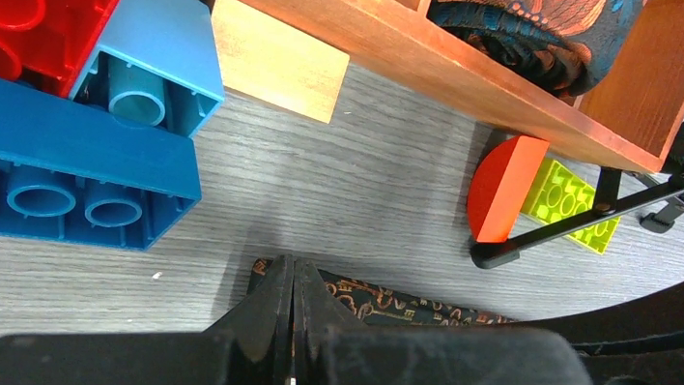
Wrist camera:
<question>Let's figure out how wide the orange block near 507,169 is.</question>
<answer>approx. 2.7 centimetres</answer>
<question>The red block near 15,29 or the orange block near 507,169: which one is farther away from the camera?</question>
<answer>the orange block</answer>
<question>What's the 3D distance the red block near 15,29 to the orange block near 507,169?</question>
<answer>approx. 19.2 centimetres</answer>
